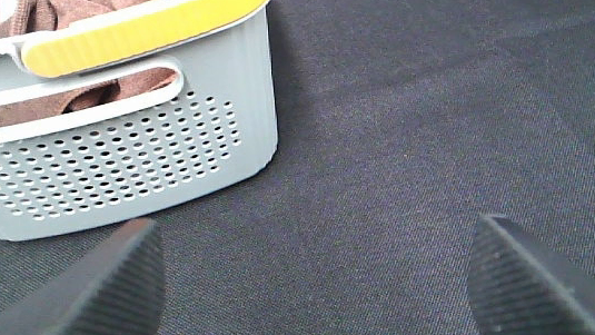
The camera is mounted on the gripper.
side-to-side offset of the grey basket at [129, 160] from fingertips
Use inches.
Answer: Close to 4.6 in to the left.
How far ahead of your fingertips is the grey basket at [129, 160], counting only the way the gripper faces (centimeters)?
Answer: The grey basket at [129, 160]: 22.0 cm.
